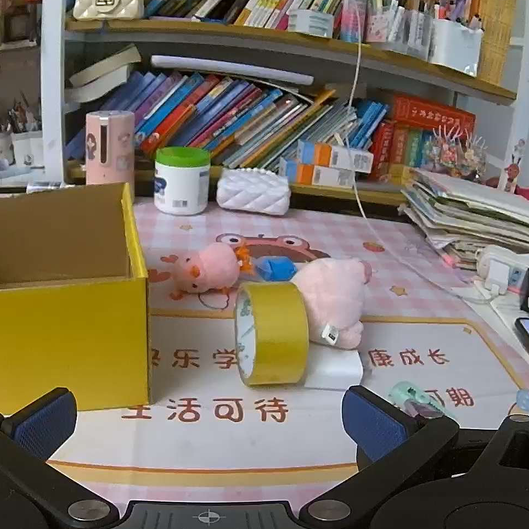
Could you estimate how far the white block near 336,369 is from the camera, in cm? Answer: 34.1 cm
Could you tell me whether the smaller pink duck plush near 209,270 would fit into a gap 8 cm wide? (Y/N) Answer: Y
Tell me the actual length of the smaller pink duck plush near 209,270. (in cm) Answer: 7.5 cm
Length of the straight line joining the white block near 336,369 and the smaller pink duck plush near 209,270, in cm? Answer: 18.1 cm
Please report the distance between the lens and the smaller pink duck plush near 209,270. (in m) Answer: 0.452 m
